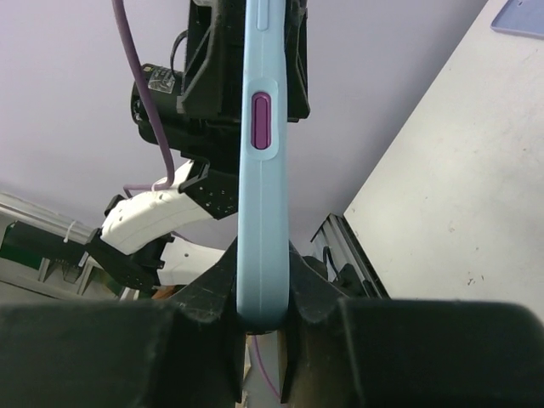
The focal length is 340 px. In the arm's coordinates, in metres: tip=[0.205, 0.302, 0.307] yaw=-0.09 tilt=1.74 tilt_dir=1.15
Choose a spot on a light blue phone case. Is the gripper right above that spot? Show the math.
Light blue phone case: pixel (260, 195)
Going straight down, the gripper lands: right of the image
Gap right in the image ≈ 0.042 m (measured parallel to the ground, though from here the point appears left of the landing spot)
Gap up in the image ≈ -0.045 m
Image right, in the arm's axes = (cos(yaw), sin(yaw)) = (cos(-0.09), sin(-0.09)) = (0.996, -0.090)
Image up, in the arm's axes = (-sin(yaw), cos(yaw)) = (0.090, 0.996)
Move = gap right · image right + gap up · image up = 0.042 · (0.996, -0.090) + (-0.045) · (0.090, 0.996) = (0.038, -0.049) m
Goal = tip + move = (0.205, 0.302) + (0.038, -0.049) = (0.243, 0.253) m
Distance to move = √(0.038² + (-0.049)²) = 0.062 m
Lined up (within 0.02 m)? 0.062 ≥ 0.02, so no
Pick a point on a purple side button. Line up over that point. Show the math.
Purple side button: pixel (262, 119)
Going straight down, the gripper lands: right of the image
Gap right in the image ≈ 0.056 m (measured parallel to the ground, though from here the point appears left of the landing spot)
Gap up in the image ≈ -0.030 m
Image right, in the arm's axes = (cos(yaw), sin(yaw)) = (cos(-0.09), sin(-0.09)) = (0.996, -0.090)
Image up, in the arm's axes = (-sin(yaw), cos(yaw)) = (0.090, 0.996)
Move = gap right · image right + gap up · image up = 0.056 · (0.996, -0.090) + (-0.030) · (0.090, 0.996) = (0.053, -0.035) m
Goal = tip + move = (0.205, 0.302) + (0.053, -0.035) = (0.258, 0.267) m
Distance to move = √(0.053² + (-0.035)²) = 0.064 m
Lined up already (within 0.02 m)? 0.064 ≥ 0.02, so no
